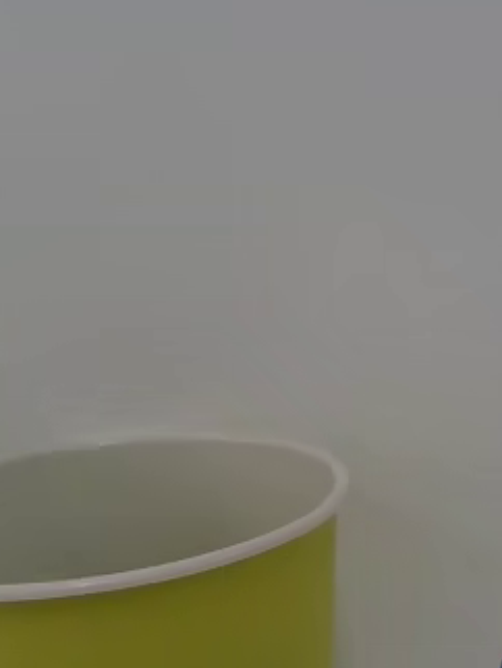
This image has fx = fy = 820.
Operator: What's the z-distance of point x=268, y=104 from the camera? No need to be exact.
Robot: ~40 cm
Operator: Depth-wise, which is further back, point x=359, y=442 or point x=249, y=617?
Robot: Point x=359, y=442
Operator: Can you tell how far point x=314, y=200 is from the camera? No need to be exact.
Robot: ~41 cm
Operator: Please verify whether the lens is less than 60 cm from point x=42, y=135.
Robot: Yes
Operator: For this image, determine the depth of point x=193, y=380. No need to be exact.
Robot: ~42 cm
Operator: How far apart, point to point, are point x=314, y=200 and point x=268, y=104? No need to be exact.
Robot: ~5 cm
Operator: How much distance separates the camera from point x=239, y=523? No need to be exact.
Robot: ~39 cm
